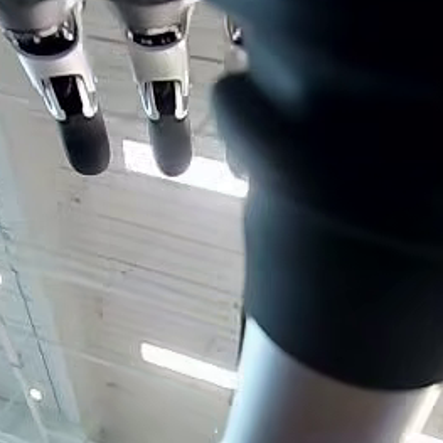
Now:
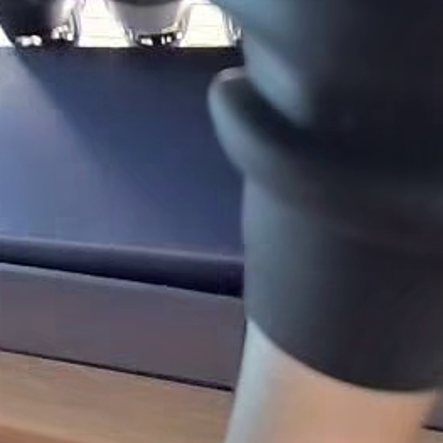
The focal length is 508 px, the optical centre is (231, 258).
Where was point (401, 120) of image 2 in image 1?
moved
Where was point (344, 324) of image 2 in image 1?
on the gripper
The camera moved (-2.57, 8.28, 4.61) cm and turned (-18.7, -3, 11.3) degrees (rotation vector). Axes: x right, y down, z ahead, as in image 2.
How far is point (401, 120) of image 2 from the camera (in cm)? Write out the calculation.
In image 1: it moved, so can't triangulate
Depth by eye ≈ 5.3 cm
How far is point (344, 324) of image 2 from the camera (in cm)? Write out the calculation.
In image 1: it moves with the camera, so can't triangulate
Depth by eye ≈ 6.0 cm
